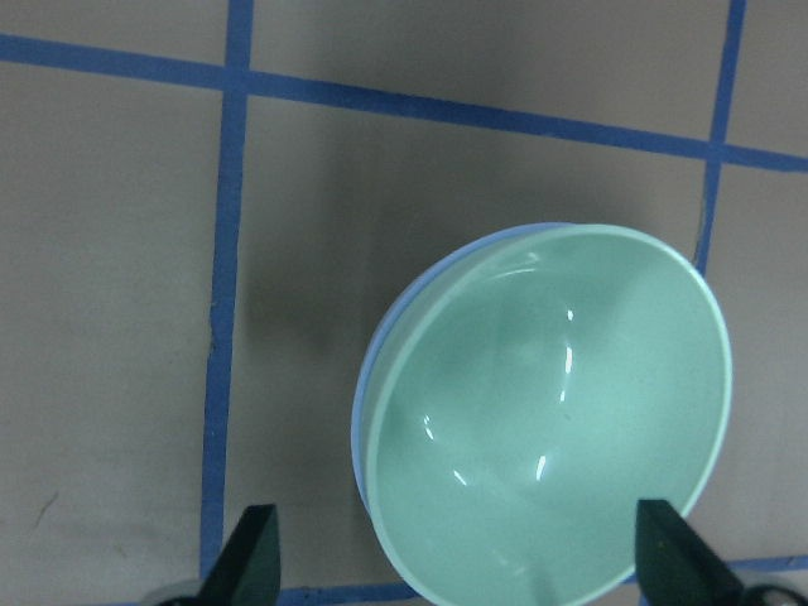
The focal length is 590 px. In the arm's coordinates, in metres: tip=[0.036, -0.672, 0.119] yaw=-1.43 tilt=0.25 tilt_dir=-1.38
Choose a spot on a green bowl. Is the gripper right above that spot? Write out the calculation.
Green bowl: pixel (546, 385)
Spot straight below the gripper: (381, 416)
Error right in the image ≈ 0.082 m
Error up in the image ≈ 0.006 m
Image right, in the arm's axes = (cos(yaw), sin(yaw)) = (cos(-1.43), sin(-1.43)) = (0.140, -0.990)
Image up, in the arm's axes = (-sin(yaw), cos(yaw)) = (0.990, 0.140)
Move = error right × image right + error up × image up = 0.082 × (0.140, -0.990) + 0.006 × (0.990, 0.140) = (0.017, -0.080) m
New position = tip + move = (0.036, -0.672) + (0.017, -0.080) = (0.053, -0.752) m
Distance to move = √(0.017² + (-0.080)²) = 0.082 m
Lined up (within 0.02 m)? 0.082 ≥ 0.02, so no
